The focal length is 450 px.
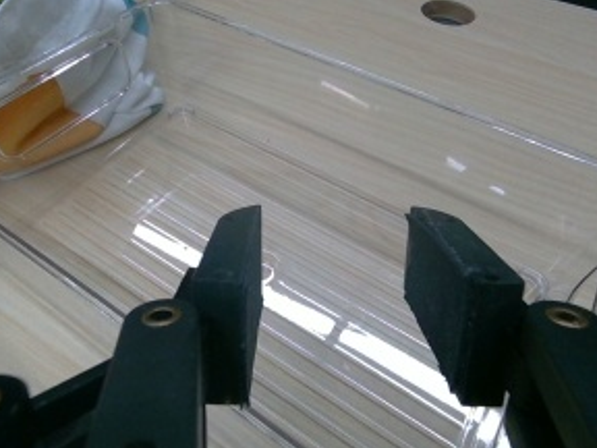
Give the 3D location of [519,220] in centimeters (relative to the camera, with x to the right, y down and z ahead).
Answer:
(12.7, -0.2, 26.0)

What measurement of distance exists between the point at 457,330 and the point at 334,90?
278 mm

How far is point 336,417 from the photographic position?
18.8 cm

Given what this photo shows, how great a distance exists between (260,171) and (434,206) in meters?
0.106

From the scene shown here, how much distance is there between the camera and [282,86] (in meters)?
0.332

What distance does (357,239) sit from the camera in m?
0.247

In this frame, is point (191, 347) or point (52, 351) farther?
point (52, 351)

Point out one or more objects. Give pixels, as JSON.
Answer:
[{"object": "clear plastic bin", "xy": [293, 152]}]

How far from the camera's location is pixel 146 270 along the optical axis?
0.755ft

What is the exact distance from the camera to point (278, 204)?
26.1 cm

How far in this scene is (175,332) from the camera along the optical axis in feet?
0.217

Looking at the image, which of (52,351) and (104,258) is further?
(104,258)

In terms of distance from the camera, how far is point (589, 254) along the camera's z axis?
24.6cm

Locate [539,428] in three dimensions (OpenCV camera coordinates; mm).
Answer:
(36, 30, 67)

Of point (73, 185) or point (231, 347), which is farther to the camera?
point (73, 185)

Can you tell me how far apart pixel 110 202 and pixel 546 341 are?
0.798 ft

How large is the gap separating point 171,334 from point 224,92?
0.935 feet

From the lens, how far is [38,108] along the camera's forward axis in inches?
9.46
